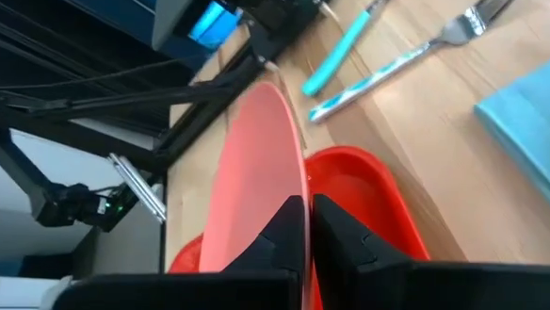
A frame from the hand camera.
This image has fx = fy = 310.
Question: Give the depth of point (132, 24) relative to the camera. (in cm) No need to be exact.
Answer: about 222 cm

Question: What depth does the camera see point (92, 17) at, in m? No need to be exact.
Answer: about 2.08 m

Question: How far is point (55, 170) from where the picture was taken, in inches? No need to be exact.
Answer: about 105 in

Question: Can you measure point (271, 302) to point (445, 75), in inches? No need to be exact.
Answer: about 11 in

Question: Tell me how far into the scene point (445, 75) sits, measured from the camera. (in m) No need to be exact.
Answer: about 0.25 m

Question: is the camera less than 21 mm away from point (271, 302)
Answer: no

